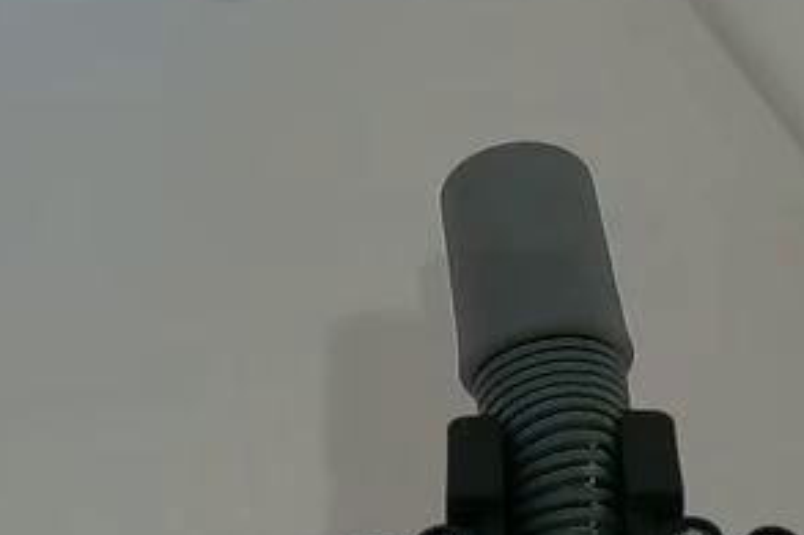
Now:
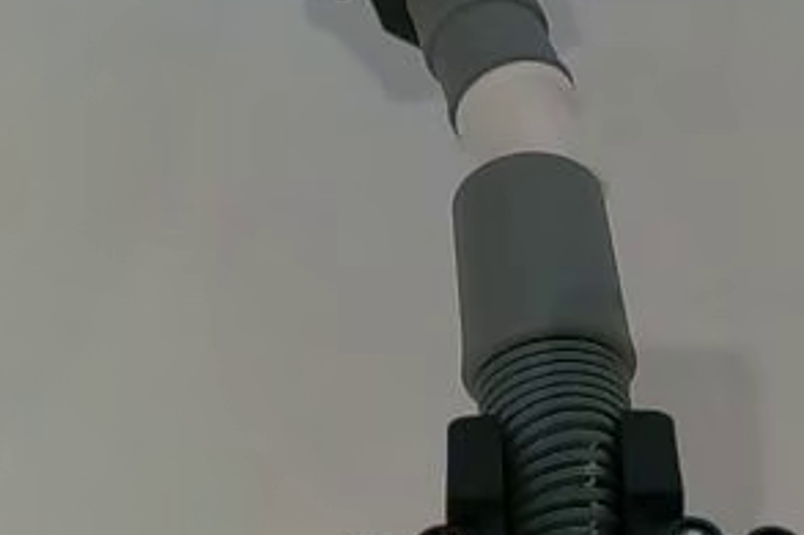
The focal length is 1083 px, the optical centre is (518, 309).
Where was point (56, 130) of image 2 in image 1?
out of view
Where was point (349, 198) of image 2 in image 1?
out of view
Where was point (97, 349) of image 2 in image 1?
out of view
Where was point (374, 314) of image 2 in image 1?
out of view
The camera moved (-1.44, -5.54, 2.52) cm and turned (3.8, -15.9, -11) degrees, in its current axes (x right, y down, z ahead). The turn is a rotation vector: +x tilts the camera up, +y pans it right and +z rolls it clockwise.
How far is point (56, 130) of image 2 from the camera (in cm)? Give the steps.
Match in image 1: out of view, so can't triangulate
Estimated depth ≈ 31.8 cm
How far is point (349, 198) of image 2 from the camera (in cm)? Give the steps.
Match in image 1: out of view, so can't triangulate
Estimated depth ≈ 31.9 cm
